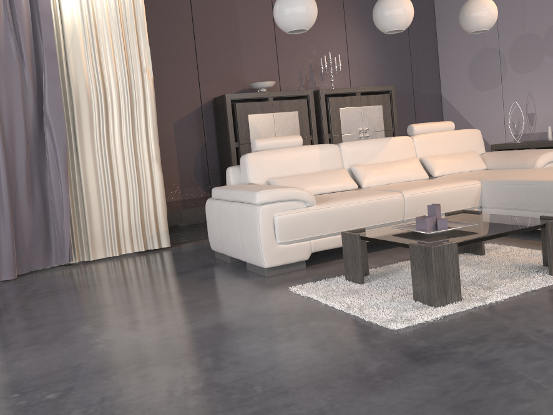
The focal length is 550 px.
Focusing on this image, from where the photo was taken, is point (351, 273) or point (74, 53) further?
point (74, 53)

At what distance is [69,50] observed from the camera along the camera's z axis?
14.0ft

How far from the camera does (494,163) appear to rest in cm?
474

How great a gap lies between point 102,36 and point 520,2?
15.4 ft

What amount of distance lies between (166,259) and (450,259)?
2.41 meters

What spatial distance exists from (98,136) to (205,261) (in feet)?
4.53

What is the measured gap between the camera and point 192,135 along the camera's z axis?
598cm

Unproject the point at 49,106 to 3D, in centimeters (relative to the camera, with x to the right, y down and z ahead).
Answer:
(-171, -76, 409)

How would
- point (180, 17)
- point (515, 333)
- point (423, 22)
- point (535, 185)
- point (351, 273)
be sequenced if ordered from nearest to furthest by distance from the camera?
point (515, 333)
point (351, 273)
point (535, 185)
point (180, 17)
point (423, 22)

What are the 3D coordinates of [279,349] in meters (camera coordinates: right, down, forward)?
(0.01, 0.55, 2.18)

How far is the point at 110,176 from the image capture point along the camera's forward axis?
4464 mm

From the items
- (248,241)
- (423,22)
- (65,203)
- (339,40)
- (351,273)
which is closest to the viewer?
(351,273)

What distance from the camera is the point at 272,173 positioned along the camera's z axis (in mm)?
4043

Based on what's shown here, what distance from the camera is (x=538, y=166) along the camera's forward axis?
14.4ft

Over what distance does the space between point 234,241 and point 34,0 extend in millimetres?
2405

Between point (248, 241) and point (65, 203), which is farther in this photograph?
point (65, 203)

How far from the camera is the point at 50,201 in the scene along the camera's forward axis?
4262 mm

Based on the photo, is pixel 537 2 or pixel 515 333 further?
pixel 537 2

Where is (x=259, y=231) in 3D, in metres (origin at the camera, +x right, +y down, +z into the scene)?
(-0.10, 0.14, 3.31)

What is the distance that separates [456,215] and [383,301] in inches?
38.1

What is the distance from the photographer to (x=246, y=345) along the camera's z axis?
2.25 meters

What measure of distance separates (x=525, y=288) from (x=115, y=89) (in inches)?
132

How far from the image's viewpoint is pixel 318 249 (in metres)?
3.50
